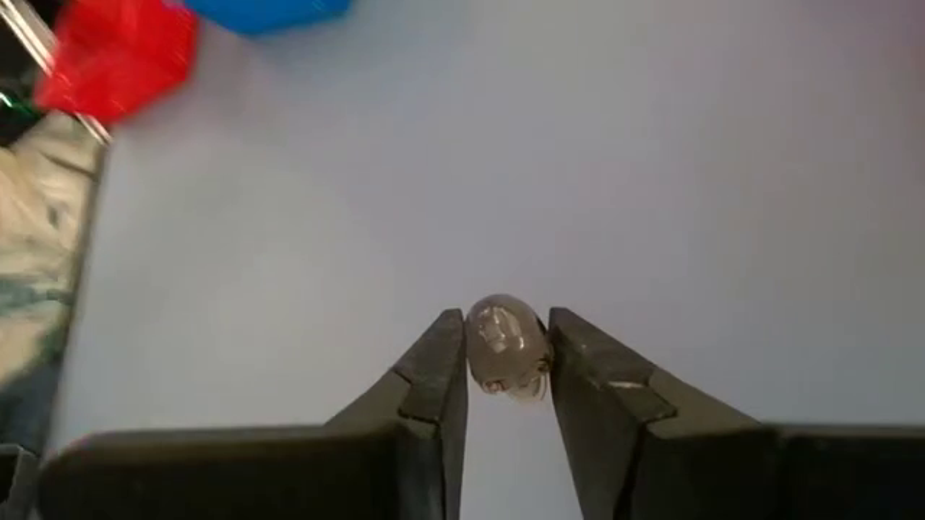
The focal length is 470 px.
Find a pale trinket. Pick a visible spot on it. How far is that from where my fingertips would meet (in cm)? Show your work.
Where the fingertips would meet: pixel (506, 334), depth ≈ 10.9 cm
Pale trinket: pixel (505, 347), depth ≈ 9.0 cm
Forward = object depth - fingertip depth = 9.0 - 10.9 = -1.9 cm
Right of the fingertips ≈ -0.2 cm
Down from the fingertips ≈ -0.1 cm
Total distance = √(forward² + right² + down²) = √((-1.9)² + (-0.2)² + (-0.1)²) = 1.9 cm
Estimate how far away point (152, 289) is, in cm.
35.0
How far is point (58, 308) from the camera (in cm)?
41.2
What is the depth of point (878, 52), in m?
0.156
